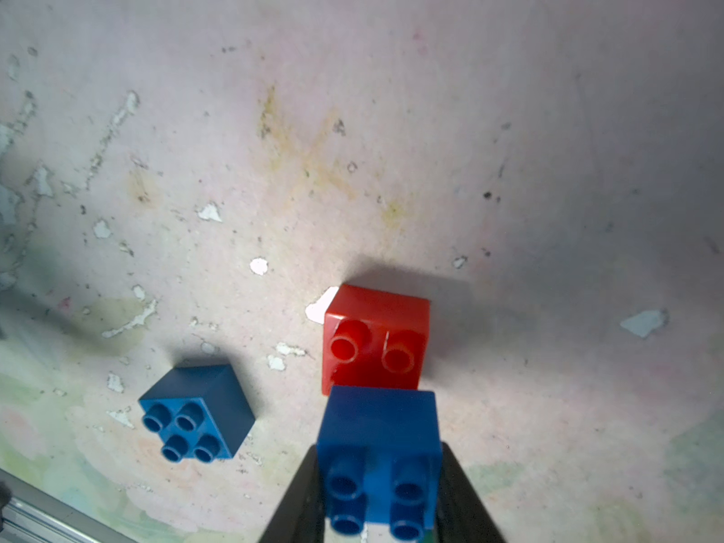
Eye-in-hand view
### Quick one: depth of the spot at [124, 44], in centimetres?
I'd estimate 9.7 cm.

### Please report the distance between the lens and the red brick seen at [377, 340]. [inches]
3.6 in from the camera.

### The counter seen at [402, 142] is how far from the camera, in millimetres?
That's 90 mm.

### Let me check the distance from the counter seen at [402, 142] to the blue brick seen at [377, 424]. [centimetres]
7.4 cm or so.

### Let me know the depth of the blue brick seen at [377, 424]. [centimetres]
That's 8.0 cm.

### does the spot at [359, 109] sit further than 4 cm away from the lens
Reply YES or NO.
YES

